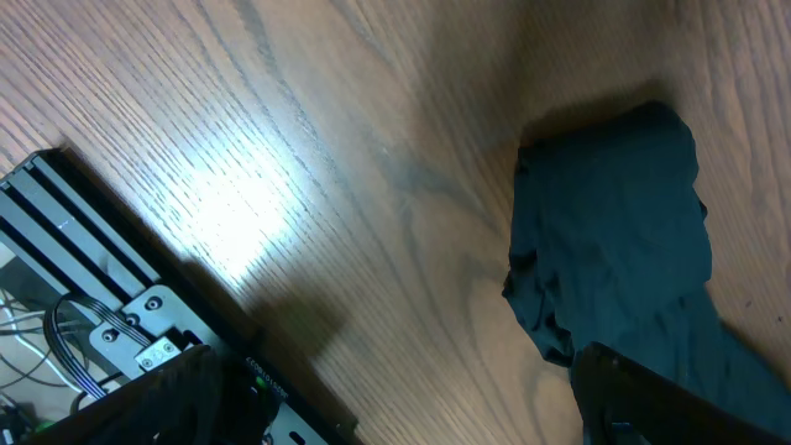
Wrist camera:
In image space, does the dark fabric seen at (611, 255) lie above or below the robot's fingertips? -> above
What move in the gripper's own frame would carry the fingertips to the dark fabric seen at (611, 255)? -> right: 0.152 m, then down: 0.074 m, then forward: 0.176 m
